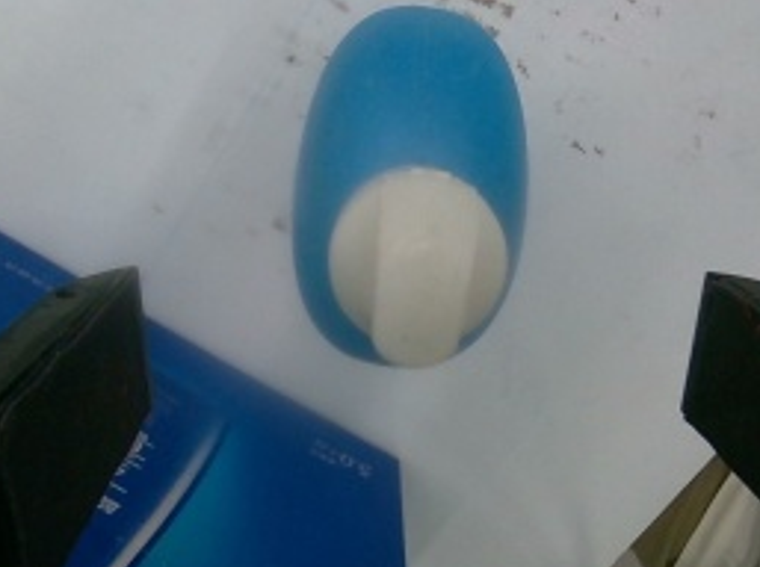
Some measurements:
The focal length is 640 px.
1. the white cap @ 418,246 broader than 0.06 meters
No.
